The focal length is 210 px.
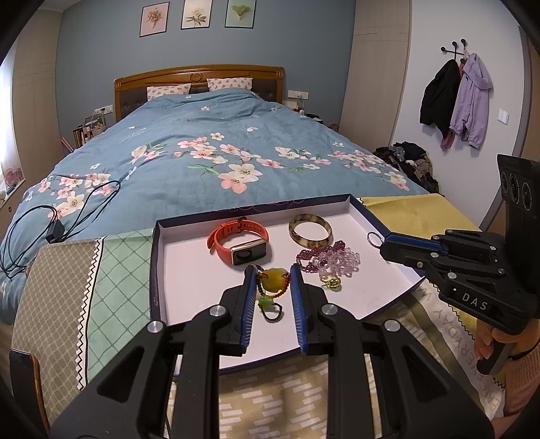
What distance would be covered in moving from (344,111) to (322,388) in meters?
2.785

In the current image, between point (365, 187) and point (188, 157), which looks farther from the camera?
point (365, 187)

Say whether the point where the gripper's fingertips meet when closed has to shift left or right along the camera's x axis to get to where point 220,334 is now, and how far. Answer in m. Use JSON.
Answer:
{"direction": "left", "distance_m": 0.020}

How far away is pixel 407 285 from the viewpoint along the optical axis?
0.219 m

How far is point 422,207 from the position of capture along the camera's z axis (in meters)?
0.386

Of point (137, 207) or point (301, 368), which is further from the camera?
point (137, 207)

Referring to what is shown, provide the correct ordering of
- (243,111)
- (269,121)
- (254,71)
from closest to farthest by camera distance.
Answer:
(269,121) → (243,111) → (254,71)

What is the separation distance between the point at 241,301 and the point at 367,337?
2.23 inches

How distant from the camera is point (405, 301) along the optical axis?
0.202 m

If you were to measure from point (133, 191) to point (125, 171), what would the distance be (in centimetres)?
23.1

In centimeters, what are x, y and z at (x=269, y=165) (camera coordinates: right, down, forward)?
(-0.9, -16.1, 63.6)

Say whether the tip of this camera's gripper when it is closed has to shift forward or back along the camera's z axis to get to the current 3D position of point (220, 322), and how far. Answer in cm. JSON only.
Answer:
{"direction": "back", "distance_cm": 5.6}

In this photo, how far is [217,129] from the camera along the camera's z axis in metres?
0.887

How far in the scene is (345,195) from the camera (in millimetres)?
327

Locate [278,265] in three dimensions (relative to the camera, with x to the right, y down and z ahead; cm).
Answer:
(0.7, 5.5, 23.6)

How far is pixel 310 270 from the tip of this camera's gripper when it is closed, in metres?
0.115

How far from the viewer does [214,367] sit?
0.177 feet

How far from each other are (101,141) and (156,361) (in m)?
1.289

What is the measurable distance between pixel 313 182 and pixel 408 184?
1.464 feet

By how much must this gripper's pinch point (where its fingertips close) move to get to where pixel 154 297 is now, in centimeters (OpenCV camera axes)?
(-10.6, 3.7, 2.6)

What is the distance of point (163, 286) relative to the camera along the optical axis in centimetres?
19.2

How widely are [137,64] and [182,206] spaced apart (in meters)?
2.136

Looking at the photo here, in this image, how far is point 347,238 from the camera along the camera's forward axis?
11.17 inches

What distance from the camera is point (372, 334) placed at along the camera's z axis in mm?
67

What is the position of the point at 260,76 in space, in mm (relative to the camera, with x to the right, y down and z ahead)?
(-121, -1432, 1759)

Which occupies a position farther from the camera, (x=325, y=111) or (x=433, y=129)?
(x=325, y=111)

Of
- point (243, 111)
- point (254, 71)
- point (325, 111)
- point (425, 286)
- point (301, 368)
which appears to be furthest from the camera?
point (325, 111)
